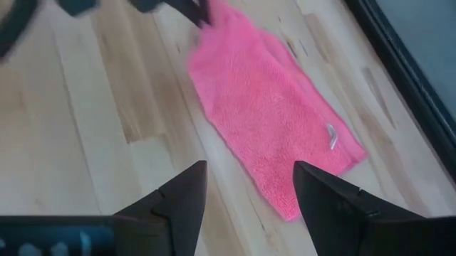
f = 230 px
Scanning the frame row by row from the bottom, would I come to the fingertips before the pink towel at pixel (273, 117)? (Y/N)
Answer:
Y.
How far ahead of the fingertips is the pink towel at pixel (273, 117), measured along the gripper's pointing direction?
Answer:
19.3 centimetres.
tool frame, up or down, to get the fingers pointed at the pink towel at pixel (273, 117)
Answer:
Down.
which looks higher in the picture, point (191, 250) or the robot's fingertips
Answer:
The robot's fingertips.
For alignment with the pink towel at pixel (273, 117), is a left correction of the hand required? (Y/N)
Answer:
N.
